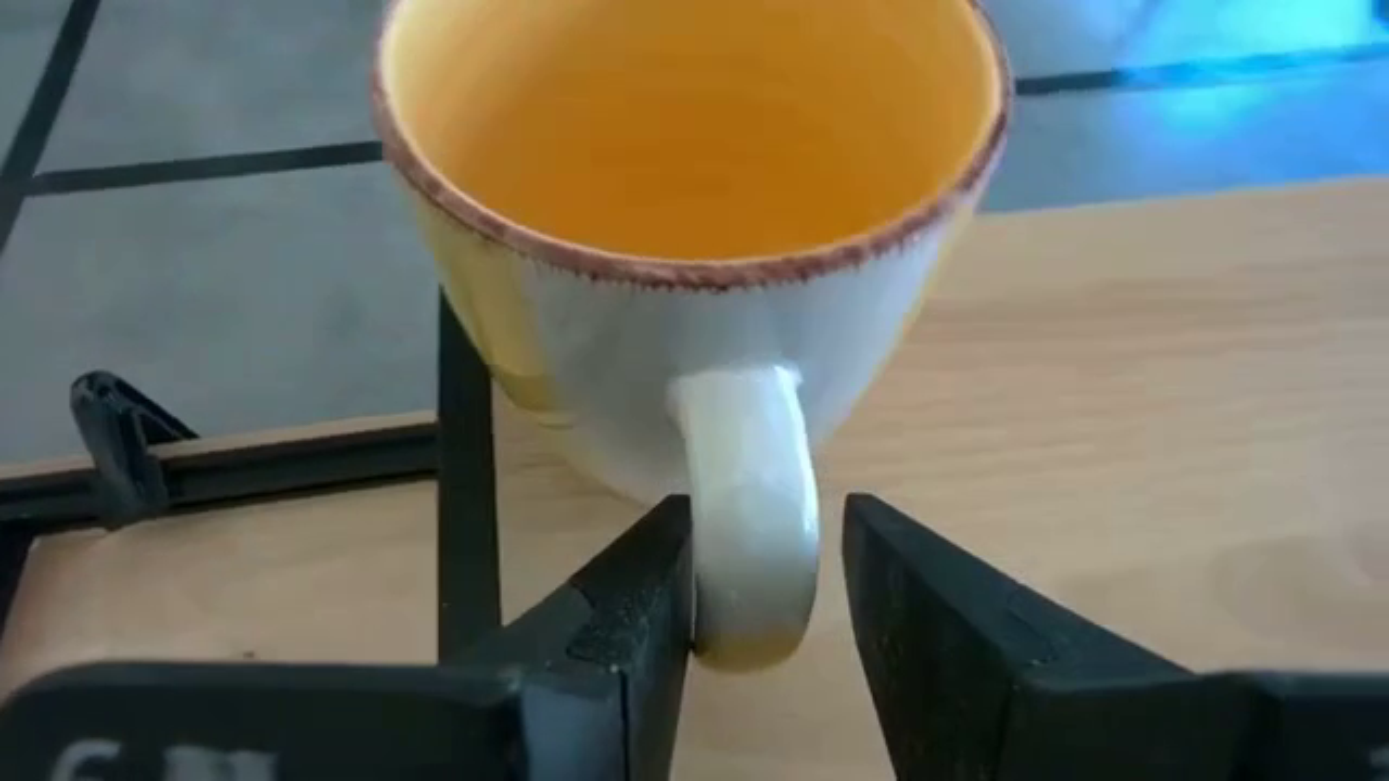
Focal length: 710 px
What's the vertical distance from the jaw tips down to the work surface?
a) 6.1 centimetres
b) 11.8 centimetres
a
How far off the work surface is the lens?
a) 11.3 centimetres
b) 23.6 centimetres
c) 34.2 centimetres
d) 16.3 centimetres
d
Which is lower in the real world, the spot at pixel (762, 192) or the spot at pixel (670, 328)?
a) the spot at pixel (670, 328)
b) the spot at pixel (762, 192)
b
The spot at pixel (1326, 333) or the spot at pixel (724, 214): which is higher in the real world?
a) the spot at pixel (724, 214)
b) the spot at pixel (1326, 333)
a
